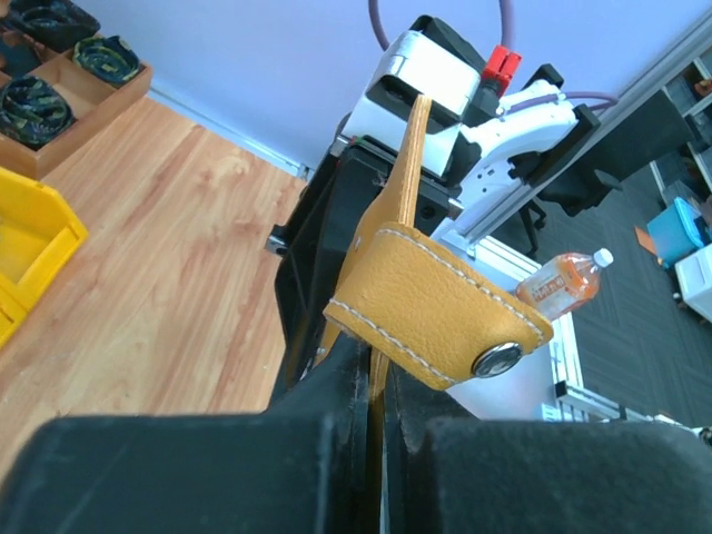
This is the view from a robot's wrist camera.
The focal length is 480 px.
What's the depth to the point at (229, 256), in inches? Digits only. 27.8
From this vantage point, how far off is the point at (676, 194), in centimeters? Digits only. 412.8
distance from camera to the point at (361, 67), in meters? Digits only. 0.803
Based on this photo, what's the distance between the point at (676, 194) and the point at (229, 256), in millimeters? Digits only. 4629
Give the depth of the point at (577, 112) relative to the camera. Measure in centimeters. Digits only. 49.8
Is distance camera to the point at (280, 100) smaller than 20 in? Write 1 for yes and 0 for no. 0
